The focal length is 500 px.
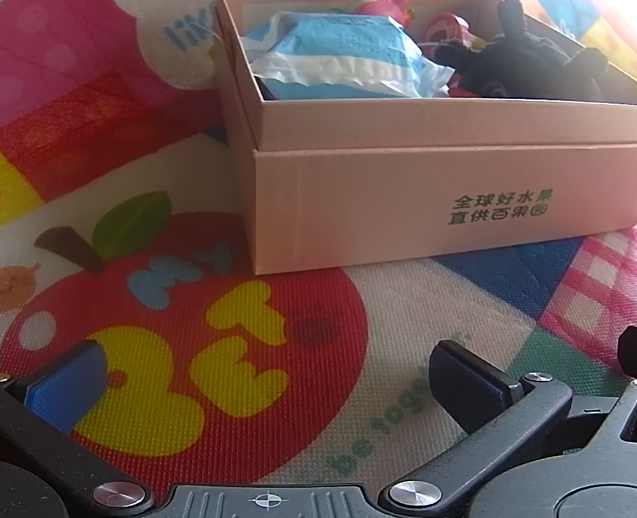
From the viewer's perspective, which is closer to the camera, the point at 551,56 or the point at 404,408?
the point at 404,408

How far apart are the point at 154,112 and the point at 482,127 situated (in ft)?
0.672

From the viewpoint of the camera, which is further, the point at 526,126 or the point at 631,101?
the point at 631,101

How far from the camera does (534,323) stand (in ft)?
0.598

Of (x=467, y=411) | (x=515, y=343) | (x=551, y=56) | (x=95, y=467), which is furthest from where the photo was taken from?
(x=551, y=56)

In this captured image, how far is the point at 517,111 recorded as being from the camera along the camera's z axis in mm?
166

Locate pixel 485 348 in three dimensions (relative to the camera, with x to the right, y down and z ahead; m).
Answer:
(0.060, 0.032, 0.173)

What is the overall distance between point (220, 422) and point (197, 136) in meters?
0.177

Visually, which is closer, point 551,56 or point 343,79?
point 343,79

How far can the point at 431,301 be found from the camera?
7.43 inches

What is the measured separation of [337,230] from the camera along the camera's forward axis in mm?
182

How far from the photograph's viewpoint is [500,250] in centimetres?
21.1

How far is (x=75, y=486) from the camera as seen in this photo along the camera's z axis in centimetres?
6.1

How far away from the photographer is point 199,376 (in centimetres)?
15.6

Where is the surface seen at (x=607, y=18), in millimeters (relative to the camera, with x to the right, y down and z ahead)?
(351, -273, 475)

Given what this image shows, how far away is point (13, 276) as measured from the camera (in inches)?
7.10

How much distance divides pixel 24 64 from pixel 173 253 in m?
0.205

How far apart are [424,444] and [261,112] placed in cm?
11.2

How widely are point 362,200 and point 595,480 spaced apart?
128 mm

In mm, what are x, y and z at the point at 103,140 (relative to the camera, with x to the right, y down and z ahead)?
(-121, -66, 261)

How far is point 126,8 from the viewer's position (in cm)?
30.5

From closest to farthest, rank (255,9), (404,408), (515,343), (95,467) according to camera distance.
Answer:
1. (95,467)
2. (404,408)
3. (515,343)
4. (255,9)

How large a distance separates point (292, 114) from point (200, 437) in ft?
0.332
